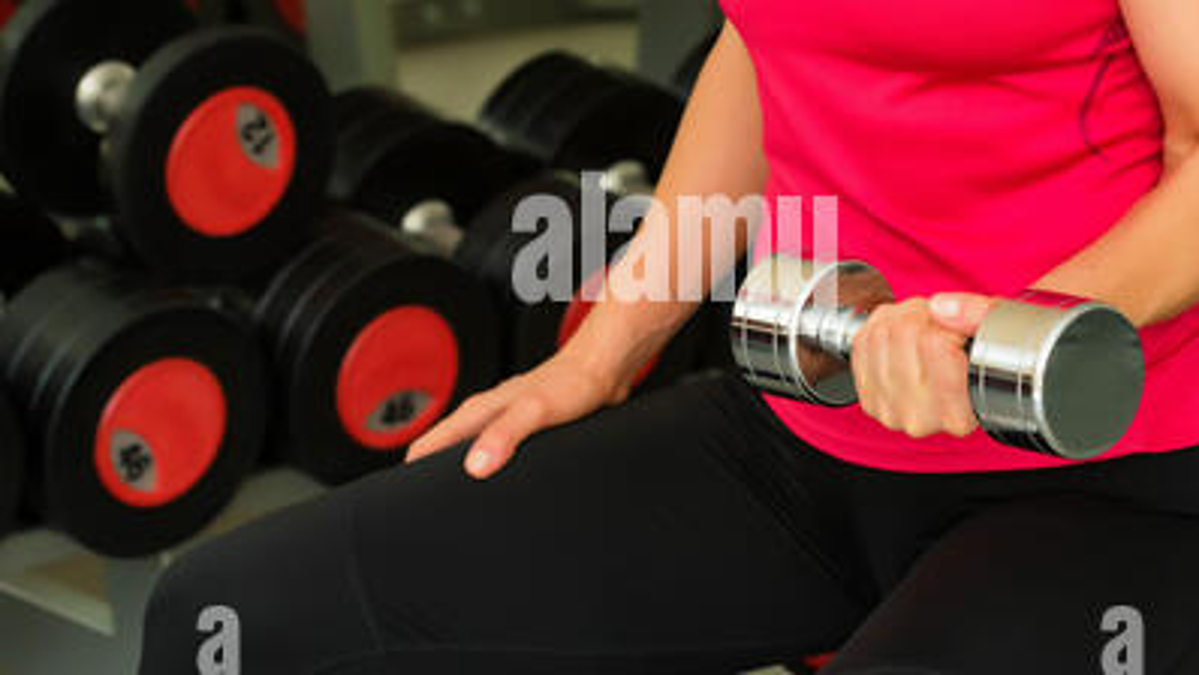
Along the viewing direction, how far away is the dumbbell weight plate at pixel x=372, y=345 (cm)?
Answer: Approx. 201.2 cm
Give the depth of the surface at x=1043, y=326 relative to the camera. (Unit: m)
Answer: Approx. 0.987 m
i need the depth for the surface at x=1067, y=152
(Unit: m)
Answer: Approx. 1.180 m
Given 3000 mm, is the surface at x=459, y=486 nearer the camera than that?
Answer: Yes
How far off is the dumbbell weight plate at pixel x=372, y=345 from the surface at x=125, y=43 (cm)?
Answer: Approx. 25.3 cm
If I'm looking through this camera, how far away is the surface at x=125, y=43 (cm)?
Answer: Approx. 195.3 cm
